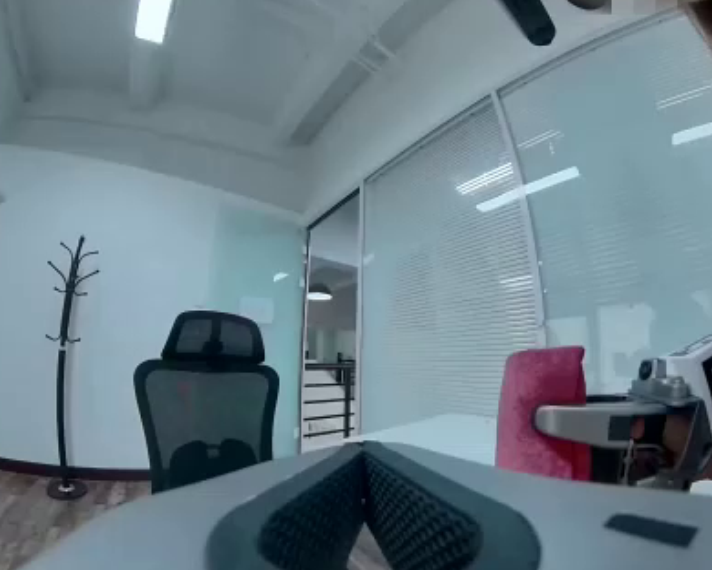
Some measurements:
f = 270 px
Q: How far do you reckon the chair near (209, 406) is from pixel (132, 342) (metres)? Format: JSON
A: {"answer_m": 1.48}
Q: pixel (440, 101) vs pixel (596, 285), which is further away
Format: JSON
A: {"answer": "pixel (440, 101)"}
